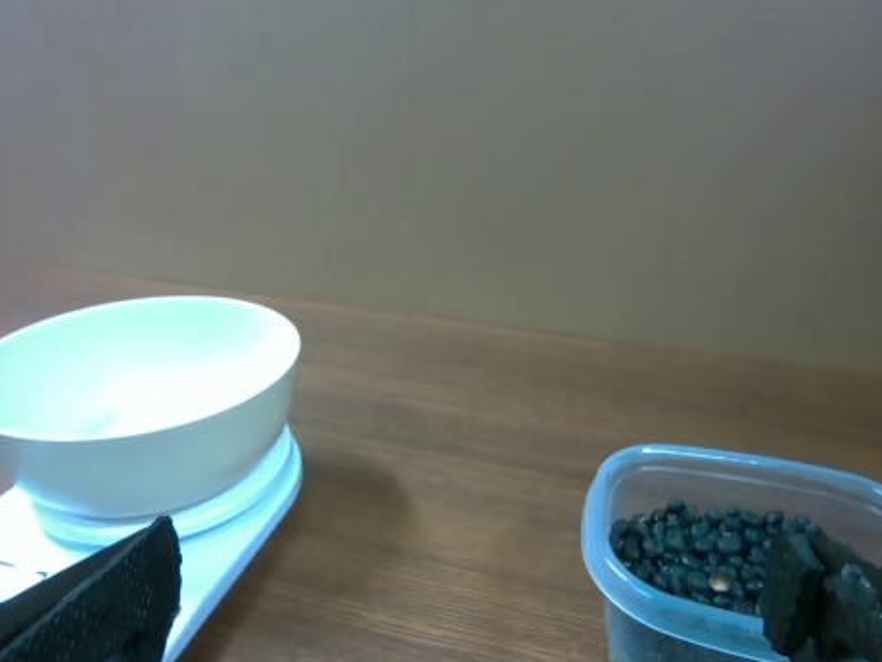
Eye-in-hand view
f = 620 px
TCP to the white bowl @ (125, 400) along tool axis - 27 cm.
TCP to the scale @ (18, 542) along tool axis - 17 cm.
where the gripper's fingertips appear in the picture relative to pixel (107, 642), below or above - Above.
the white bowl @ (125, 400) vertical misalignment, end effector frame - Down 13 cm.
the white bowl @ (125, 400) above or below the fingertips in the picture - Above.
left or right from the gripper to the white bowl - Left.
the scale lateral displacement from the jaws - Left 24 cm.
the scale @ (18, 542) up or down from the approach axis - Down.
